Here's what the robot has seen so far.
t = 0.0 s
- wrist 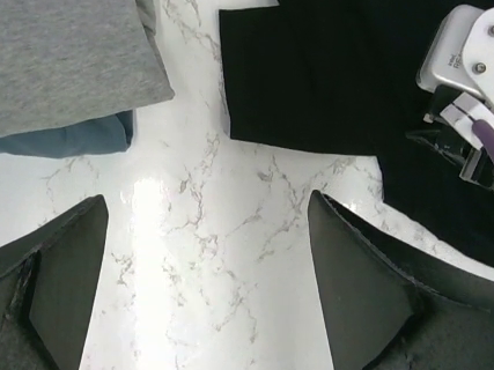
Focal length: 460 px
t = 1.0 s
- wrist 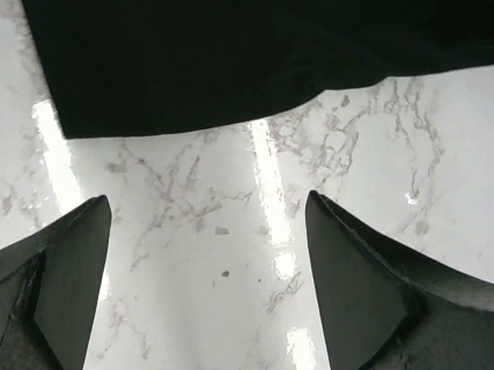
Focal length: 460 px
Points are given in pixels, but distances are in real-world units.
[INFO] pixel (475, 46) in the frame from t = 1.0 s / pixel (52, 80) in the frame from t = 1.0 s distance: 10.9 inches
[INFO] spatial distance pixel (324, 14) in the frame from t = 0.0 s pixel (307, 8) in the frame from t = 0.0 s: 0.6 inches
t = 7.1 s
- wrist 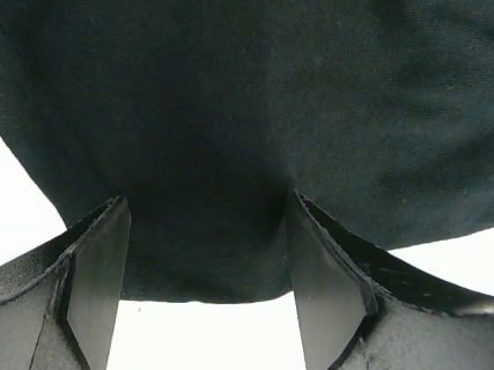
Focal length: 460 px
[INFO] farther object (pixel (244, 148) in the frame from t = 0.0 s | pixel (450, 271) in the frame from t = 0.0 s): Pixel (244, 148) in the frame from t = 0.0 s
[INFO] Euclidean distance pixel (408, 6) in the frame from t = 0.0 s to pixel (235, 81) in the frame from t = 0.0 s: 6.1 inches
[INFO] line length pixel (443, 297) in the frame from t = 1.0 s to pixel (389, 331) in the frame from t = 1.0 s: 0.7 inches
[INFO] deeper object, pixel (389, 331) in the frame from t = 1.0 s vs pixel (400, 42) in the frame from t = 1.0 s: Pixel (400, 42) in the frame from t = 1.0 s
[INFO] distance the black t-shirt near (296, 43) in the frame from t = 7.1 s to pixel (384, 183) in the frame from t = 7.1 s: 2.4 inches
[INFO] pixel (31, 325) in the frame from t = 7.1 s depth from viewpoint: 2.7 inches
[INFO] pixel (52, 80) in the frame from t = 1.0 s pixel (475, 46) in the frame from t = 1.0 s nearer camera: Pixel (52, 80) in the frame from t = 1.0 s
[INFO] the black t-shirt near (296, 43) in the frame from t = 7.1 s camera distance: 4.8 inches
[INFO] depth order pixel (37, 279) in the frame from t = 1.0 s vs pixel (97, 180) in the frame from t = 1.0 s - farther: Pixel (97, 180) in the frame from t = 1.0 s
